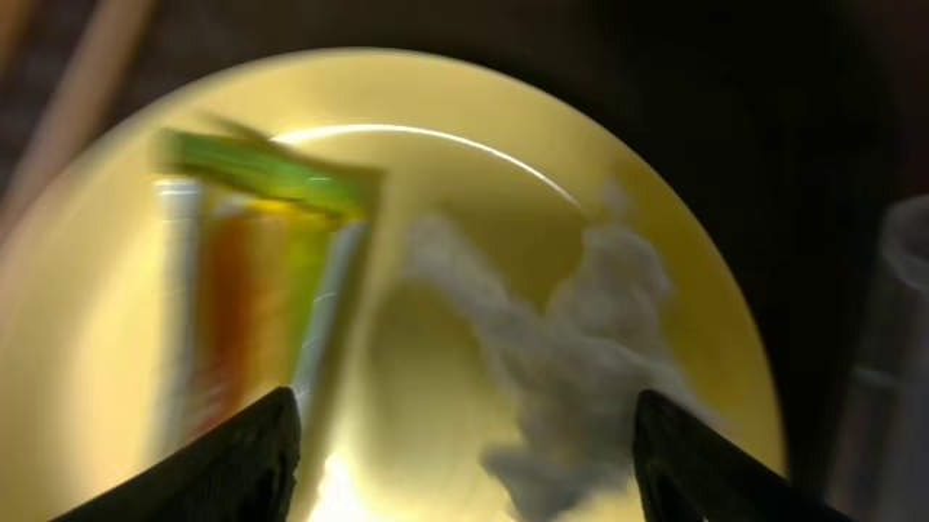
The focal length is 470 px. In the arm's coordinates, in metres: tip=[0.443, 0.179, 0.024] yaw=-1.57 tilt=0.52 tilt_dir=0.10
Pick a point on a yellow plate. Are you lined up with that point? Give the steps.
Yellow plate: pixel (485, 150)
Spot straight below the gripper: (465, 406)
Gap right in the picture ≈ 0.005 m
Gap up in the picture ≈ 0.065 m
Picture right, in the arm's axes = (cos(yaw), sin(yaw)) = (cos(-1.57), sin(-1.57)) = (0.001, -1.000)
Picture up, in the arm's axes = (-sin(yaw), cos(yaw)) = (1.000, 0.001)
Move = gap right * picture right + gap up * picture up = 0.005 * (0.001, -1.000) + 0.065 * (1.000, 0.001) = (0.065, -0.005) m
Target = tip + move = (0.443, 0.179) + (0.065, -0.005) = (0.508, 0.174) m
Length of the move = sqrt(0.065^2 + (-0.005)^2) = 0.065 m
Lined up (within 0.02 m)? 0.065 >= 0.02, so no
